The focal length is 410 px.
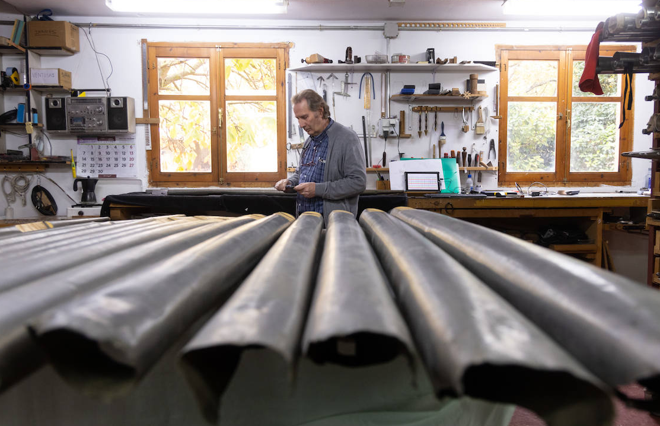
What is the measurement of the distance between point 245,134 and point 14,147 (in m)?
2.69

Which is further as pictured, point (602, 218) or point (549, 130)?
point (549, 130)

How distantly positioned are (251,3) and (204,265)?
172 inches

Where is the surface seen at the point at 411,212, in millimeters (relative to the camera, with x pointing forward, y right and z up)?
(1208, 242, 2)

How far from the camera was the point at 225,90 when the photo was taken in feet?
16.5

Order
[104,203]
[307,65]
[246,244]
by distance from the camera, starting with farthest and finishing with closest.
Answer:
[307,65] → [104,203] → [246,244]

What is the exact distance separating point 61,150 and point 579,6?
6041mm

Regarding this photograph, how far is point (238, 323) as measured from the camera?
0.37 meters

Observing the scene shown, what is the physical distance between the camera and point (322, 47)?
5.00 m

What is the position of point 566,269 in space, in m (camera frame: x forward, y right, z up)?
(0.48, 0.28, -0.07)

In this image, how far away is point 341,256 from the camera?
65 cm

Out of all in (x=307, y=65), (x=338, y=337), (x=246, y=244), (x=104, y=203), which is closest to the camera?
(x=338, y=337)

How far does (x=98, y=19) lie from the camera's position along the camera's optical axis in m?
4.97

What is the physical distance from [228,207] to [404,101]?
8.48ft

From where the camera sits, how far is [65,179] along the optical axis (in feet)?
16.5

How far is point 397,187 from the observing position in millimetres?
4386

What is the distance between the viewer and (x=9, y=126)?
479 cm

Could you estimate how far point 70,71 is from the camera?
5.00m

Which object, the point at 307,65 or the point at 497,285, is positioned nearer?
the point at 497,285

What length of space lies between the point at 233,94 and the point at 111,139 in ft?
5.10

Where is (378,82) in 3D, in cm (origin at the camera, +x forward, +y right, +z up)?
(495, 59, 156)

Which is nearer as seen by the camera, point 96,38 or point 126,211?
point 126,211

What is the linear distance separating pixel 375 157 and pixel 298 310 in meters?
4.63
